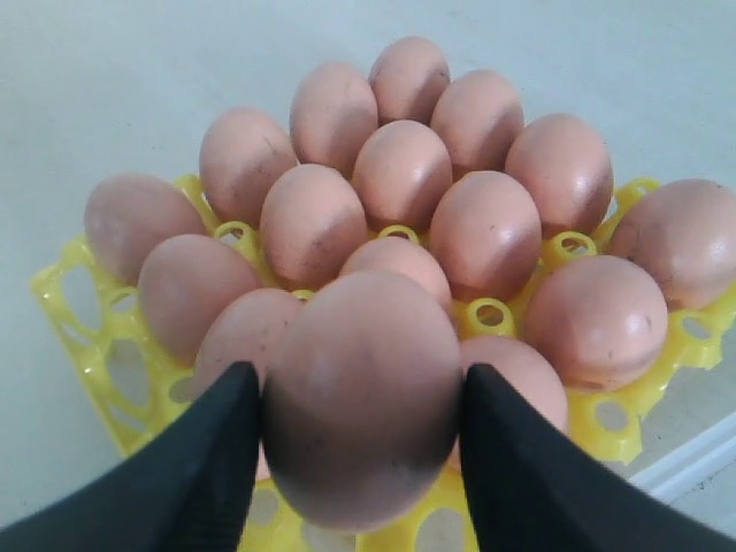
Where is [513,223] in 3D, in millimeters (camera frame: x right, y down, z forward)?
(51, -9, 196)

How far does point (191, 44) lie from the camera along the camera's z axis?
420 millimetres

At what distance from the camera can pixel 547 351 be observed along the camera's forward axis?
0.178 meters

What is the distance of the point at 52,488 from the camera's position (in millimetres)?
218

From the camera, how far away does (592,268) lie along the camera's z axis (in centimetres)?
17.8

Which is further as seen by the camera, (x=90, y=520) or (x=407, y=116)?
(x=407, y=116)

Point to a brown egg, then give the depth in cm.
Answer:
[362,415], 10.1 cm

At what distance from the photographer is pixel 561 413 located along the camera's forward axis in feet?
0.516

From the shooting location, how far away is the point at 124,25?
44.1 cm

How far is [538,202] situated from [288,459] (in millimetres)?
152

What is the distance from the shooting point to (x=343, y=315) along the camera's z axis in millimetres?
108

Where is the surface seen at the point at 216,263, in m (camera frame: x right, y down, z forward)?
(-0.051, 0.004, 0.196)

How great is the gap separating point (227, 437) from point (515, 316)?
131 mm

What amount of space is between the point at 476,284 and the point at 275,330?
0.252ft

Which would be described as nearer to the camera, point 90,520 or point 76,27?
point 90,520

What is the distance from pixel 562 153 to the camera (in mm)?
220

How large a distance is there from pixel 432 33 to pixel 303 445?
1.210 feet

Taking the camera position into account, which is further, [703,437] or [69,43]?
[69,43]
